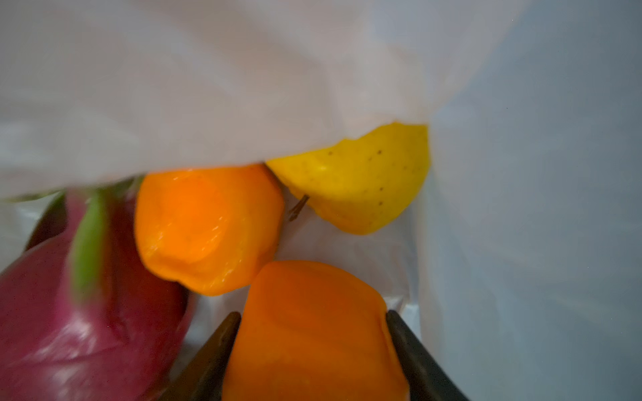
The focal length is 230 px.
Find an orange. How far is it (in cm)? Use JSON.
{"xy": [208, 215], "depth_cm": 9.9}
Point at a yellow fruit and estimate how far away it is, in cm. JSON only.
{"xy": [359, 178], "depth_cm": 7.8}
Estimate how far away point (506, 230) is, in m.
0.126
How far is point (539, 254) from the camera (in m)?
0.123
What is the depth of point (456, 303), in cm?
12.9
